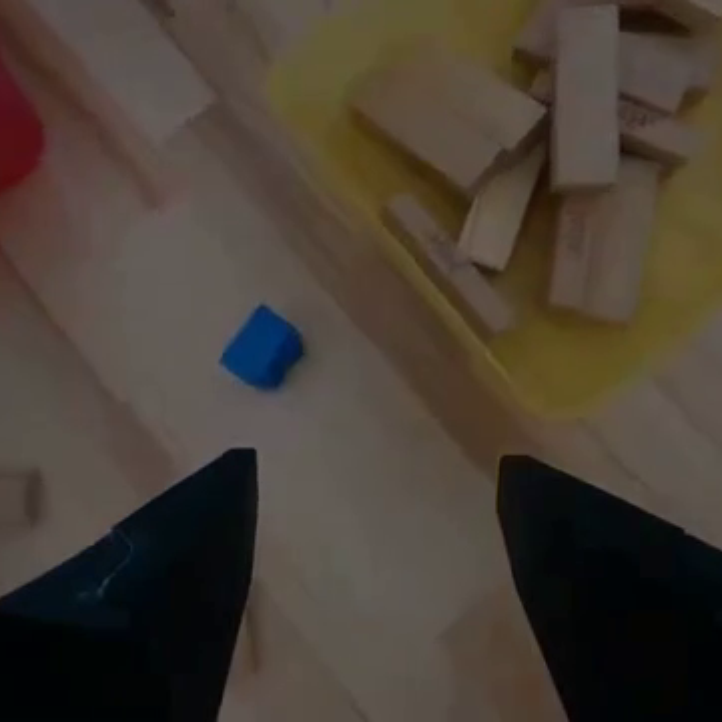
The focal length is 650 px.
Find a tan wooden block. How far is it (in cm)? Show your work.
Pixel: (396, 103)
Endpoints: (407, 153), (443, 105)
Apparent span = sqrt((443 - 407)^2 + (153 - 105)^2) = 60 px
True span: about 2.7 cm
Distance from the camera = focal length * true span / apparent span = 650 * 2.7 / 60 = 29.3 cm
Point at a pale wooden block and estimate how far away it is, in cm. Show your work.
Pixel: (500, 209)
Endpoints: (478, 262), (519, 160)
Apparent span = sqrt((519 - 478)^2 + (262 - 160)^2) = 110 px
True span: about 5.0 cm
Distance from the camera = focal length * true span / apparent span = 650 * 5.0 / 110 = 29.5 cm
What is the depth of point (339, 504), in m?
0.304
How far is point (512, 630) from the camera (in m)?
0.291
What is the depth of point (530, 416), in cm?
30.1
